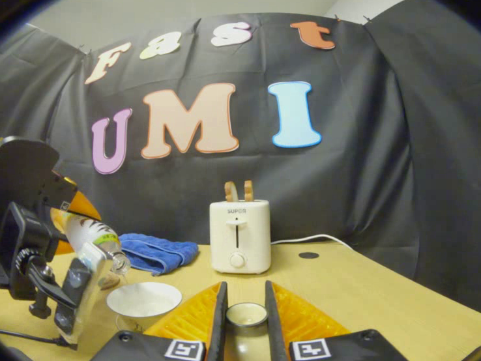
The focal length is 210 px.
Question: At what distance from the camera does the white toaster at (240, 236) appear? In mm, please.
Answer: 446 millimeters.

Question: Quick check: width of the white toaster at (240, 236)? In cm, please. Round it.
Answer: 14 centimeters.

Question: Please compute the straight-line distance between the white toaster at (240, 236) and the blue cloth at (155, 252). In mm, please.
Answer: 228 millimeters.

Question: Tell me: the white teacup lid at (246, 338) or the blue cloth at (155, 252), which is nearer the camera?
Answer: The white teacup lid.

